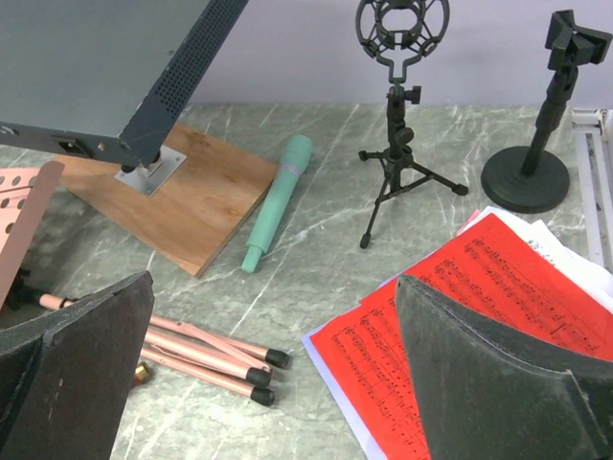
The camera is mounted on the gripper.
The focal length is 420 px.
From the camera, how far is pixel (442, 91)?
approximately 26.9 inches
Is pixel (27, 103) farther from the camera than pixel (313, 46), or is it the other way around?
pixel (313, 46)
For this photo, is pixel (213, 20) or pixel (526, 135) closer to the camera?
pixel (213, 20)
